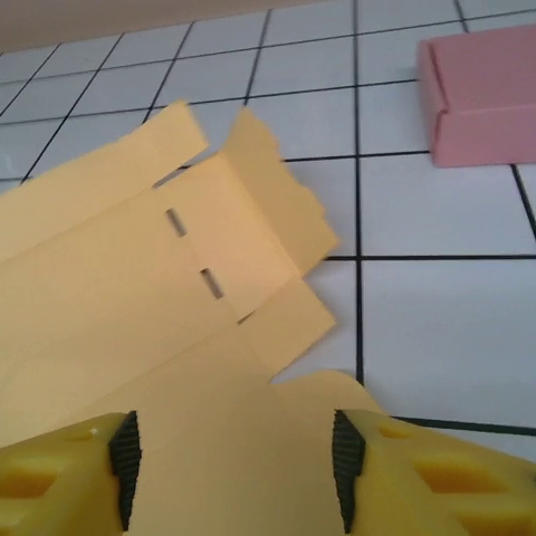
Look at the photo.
What's the move from fingertips to the pink box @ (500,89), per gripper axis?
Answer: right by 17.1 centimetres; up by 5.3 centimetres; forward by 23.2 centimetres
Which direction, left or right, aligns the end effector with the paper box @ (91,278)?
Answer: left
